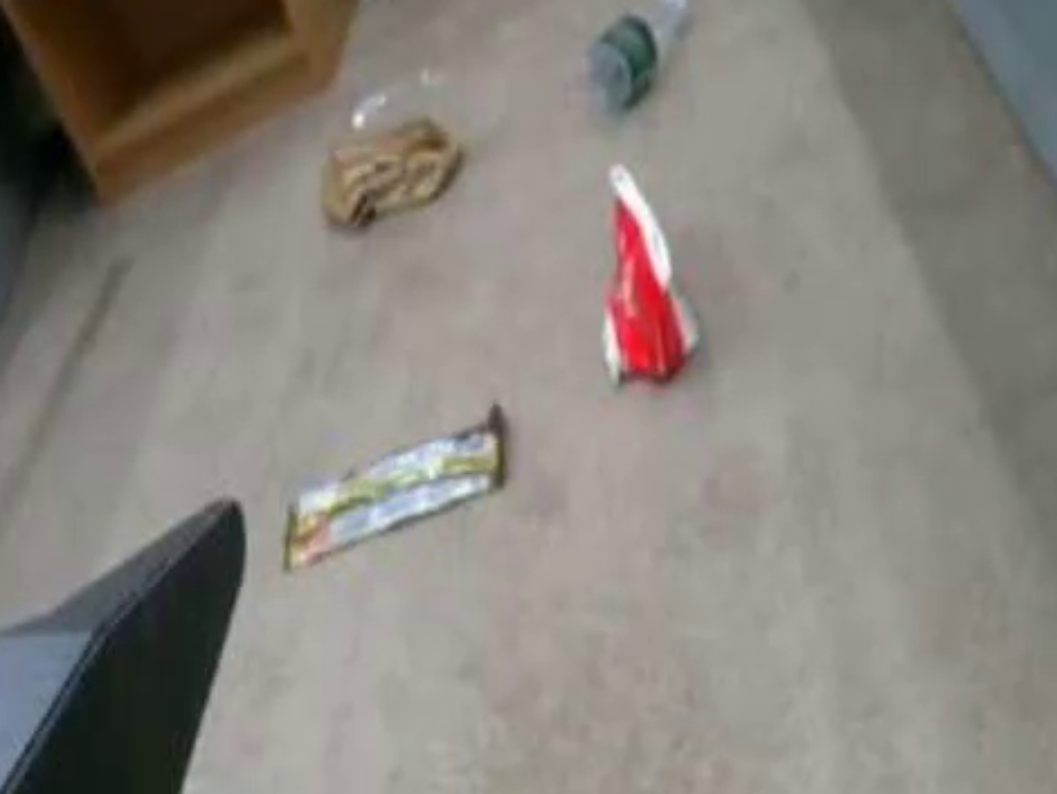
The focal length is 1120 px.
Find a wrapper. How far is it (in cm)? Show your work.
Location: (396, 486)
Edge pixels: (287, 539), (504, 445)
Size in pixels = √((504 − 287)² + (539 − 445)²) = 236 px
Real size ≈ 20.2 cm
Depth = focal length × real size / size in pixels = 1120 × 20.2 / 236 = 95.9 cm
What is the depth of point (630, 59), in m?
1.225
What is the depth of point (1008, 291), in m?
0.810
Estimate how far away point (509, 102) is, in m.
1.389
